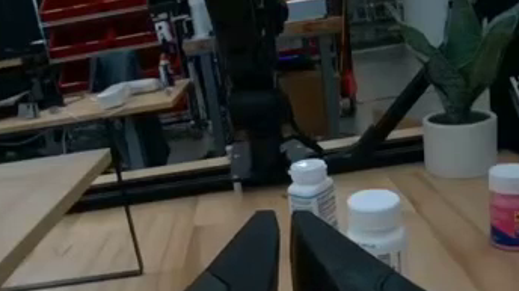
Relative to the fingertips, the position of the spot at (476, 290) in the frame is lower.
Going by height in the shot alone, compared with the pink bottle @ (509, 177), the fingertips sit lower.
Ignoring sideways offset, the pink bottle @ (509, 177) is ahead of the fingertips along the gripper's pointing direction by 32.0 centimetres.
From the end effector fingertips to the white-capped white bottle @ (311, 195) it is 43.1 centimetres.
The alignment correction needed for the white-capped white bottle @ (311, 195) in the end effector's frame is 6.0 centimetres to the right and 17.1 centimetres down.
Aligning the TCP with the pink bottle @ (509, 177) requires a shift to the right.
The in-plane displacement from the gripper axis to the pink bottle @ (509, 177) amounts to 23.2 centimetres to the right and 11.9 centimetres down.
